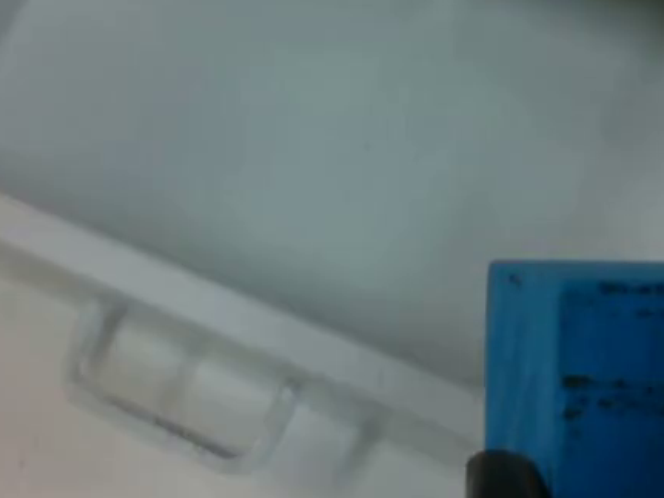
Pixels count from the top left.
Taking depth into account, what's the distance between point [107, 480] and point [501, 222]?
Around 16.2 cm
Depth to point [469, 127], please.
Around 35.0 cm
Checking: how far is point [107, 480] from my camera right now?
Around 30.8 cm
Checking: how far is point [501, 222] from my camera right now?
Around 33.9 cm
